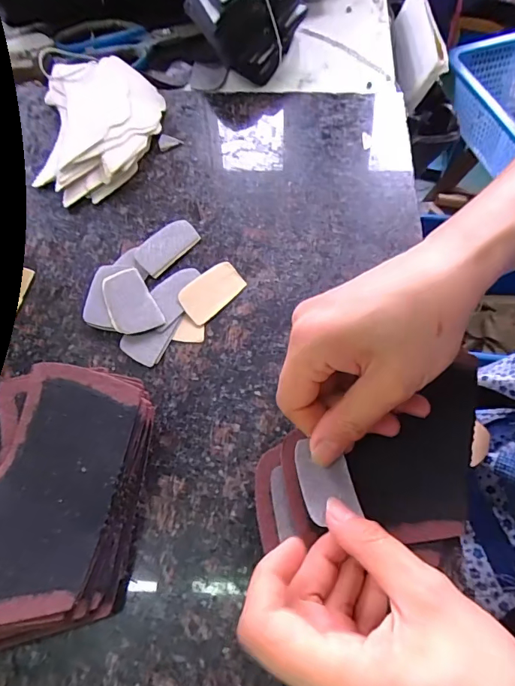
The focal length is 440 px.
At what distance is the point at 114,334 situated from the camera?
0.978 feet

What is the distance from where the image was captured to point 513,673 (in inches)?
6.50

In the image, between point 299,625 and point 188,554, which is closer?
point 299,625

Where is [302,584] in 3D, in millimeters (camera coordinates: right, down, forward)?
(21, 115, 211)

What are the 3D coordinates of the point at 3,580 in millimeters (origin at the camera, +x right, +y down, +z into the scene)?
(-118, 110, 206)

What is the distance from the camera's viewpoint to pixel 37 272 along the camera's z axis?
0.325 metres

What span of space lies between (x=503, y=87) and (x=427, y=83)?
604 millimetres

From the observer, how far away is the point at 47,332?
30.2cm

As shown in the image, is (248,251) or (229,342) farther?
(248,251)

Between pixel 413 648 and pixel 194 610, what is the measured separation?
112mm

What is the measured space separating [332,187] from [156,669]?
1.095ft

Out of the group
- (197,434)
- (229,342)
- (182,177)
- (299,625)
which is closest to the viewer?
(299,625)

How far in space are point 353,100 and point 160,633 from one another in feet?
1.402

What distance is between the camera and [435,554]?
231 mm

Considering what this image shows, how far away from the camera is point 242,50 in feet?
1.333

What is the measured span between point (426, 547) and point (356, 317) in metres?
0.128

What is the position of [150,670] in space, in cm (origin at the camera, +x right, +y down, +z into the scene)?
(-5.2, 16.0, 21.8)

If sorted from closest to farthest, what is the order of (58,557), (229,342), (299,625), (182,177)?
(299,625) → (58,557) → (229,342) → (182,177)

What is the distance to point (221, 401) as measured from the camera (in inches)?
10.94

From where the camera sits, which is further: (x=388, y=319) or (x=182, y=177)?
(x=182, y=177)

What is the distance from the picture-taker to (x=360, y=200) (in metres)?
0.348

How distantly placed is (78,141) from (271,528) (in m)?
0.330

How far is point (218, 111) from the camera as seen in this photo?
39.8 cm
